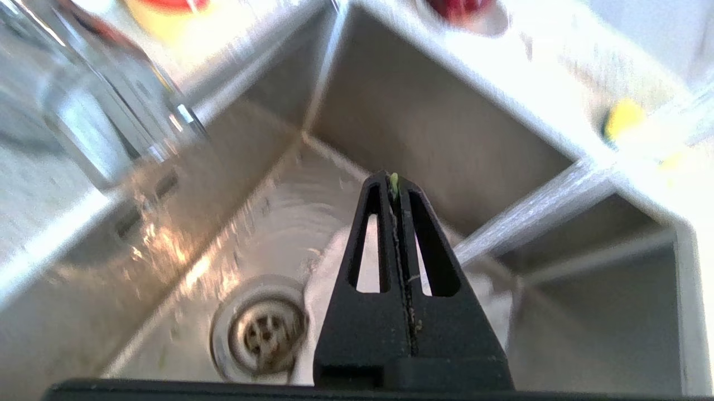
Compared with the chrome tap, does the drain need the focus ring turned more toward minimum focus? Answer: no
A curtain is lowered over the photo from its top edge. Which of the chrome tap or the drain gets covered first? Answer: the chrome tap
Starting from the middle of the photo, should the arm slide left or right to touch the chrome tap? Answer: left
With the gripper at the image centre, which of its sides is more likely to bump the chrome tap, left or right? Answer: left
